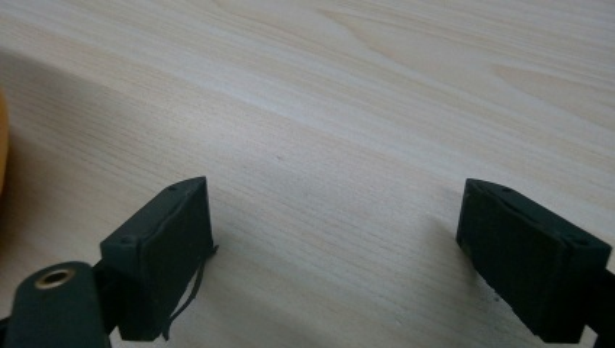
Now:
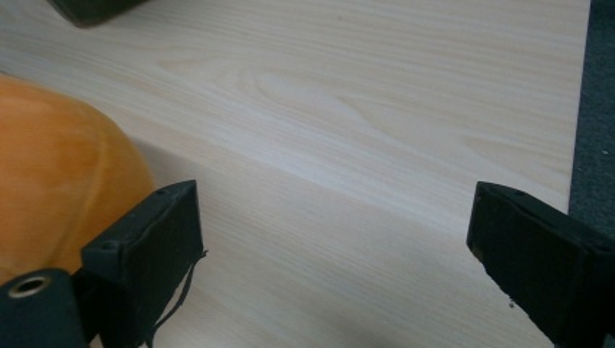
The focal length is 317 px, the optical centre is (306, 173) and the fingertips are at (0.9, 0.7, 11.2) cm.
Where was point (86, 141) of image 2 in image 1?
out of view
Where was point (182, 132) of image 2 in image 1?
[90, 46]
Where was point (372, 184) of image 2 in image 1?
[368, 120]
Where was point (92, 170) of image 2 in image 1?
out of view
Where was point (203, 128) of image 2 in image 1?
[126, 43]
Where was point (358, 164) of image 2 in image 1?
[349, 94]
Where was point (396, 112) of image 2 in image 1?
[400, 32]
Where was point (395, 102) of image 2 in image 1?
[398, 20]
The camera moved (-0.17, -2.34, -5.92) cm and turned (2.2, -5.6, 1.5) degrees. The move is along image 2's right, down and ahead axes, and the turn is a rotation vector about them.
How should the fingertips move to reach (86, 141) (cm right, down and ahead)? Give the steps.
Same point in image 1: out of view, so can't triangulate
Depth ~ 12.4 cm
Right of the camera = (x - centre x) * depth / focal length = (86 - 306) * 12.4 / 317 = -8.6 cm
Down from the camera = (y - centre y) * depth / focal length = (141 - 173) * 12.4 / 317 = -1.3 cm
Offset = (right, down, depth) - fingertips = (-8.6, -1.3, 12.4) - (0.9, 0.7, 11.2) = (-9.5, -2.0, 1.2) cm
Between the fingers? no
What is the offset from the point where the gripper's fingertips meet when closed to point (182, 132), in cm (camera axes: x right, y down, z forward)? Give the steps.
Same point in image 1: (90, 46)
Lens distortion: small
Corrected for the turn = (90, 46) rotated by (-2.2, 5.6, -1.5) degrees = (132, 72)
Disparity in y = 72 - 132 = -60 px
Pixels from centre = 72 - 173 = -101 px
Depth = (focal length * move down - pixels from centre * move ahead) / disparity = (317 * (-2.34) - (-101) * (-5.92)) / (-60) = (-741.78 - 597.92) / (-60) = -1339.7 / (-60) = 22.3 cm
Right of the camera = (x - centre x) * depth / focal length = (182 - 306) * 22.3 / 317 = -8.7 cm
Down from the camera = (y - centre y) * depth / focal length = (132 - 173) * 22.3 / 317 = -2.9 cm
Offset = (right, down, depth) - fingertips = (-8.7, -2.9, 22.3) - (0.9, 0.7, 11.2) = (-9.6, -3.6, 11.1) cm
Between the fingers? no
